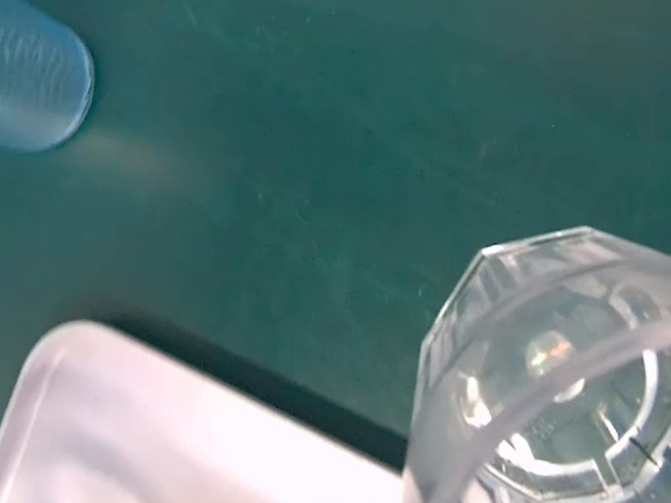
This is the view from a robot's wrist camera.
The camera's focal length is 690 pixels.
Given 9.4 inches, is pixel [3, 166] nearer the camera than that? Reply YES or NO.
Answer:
NO.
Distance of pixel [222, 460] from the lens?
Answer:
Roughly 13.5 inches.
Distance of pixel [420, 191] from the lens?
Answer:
Roughly 12.7 inches.
